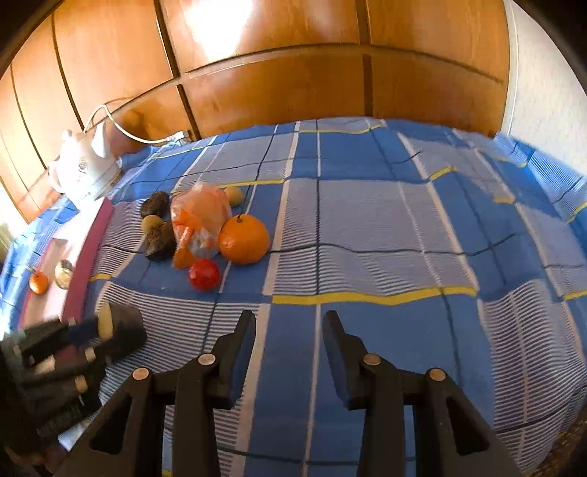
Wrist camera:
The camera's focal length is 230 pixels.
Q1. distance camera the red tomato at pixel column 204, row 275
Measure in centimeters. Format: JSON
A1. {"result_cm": 16.4}

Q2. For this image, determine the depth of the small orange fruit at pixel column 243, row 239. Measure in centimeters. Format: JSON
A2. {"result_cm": 17.0}

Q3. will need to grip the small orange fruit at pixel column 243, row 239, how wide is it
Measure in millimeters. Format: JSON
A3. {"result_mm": 41}

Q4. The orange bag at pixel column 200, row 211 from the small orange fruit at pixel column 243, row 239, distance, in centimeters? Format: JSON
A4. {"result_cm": 4.1}

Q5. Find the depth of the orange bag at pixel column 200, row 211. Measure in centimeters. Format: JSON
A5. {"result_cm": 16.6}

